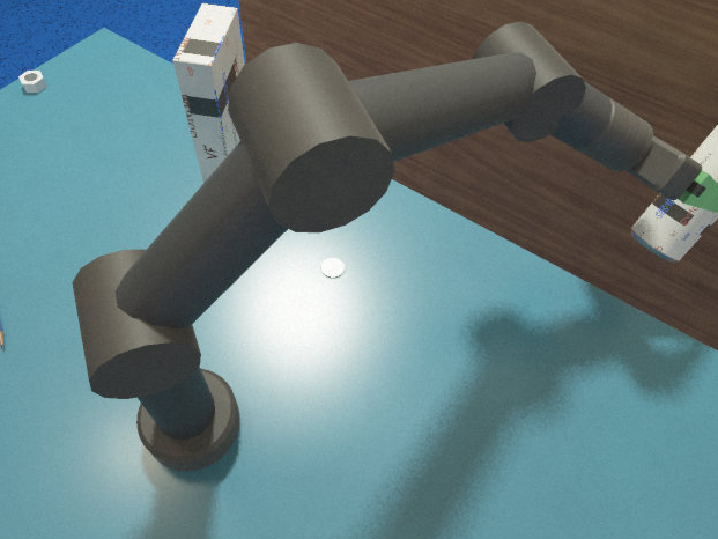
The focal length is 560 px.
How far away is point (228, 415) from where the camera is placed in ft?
1.529

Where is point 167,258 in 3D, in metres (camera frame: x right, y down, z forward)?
(-0.099, -0.006, 0.292)

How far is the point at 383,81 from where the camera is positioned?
29.4 cm

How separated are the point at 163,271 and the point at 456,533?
0.325 metres

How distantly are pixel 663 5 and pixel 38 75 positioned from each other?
757 mm

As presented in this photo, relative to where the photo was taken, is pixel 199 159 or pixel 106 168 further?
pixel 106 168

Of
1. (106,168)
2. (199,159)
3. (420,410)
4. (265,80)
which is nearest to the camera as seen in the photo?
(265,80)

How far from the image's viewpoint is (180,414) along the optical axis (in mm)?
411

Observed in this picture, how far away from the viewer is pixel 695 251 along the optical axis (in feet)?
2.761

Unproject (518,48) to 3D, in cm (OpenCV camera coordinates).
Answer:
(11.7, -16.2, 41.2)

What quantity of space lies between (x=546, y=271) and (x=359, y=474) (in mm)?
296

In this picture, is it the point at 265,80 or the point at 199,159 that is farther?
the point at 199,159

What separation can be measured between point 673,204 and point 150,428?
0.499 meters

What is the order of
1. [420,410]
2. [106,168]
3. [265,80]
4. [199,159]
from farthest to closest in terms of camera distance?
[106,168] > [199,159] > [420,410] > [265,80]

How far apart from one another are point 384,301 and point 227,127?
23.6cm

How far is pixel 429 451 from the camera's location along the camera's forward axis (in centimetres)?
49.4

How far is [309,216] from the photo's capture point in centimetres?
26.7

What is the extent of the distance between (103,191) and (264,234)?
43.4 cm

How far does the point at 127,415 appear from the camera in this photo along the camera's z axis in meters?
0.496

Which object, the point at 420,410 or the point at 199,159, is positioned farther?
the point at 199,159

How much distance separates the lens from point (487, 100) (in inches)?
13.80

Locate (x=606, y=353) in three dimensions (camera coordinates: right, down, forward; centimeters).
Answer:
(24.5, 8.3, 55.8)

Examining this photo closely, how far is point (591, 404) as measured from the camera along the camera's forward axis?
52.7 centimetres
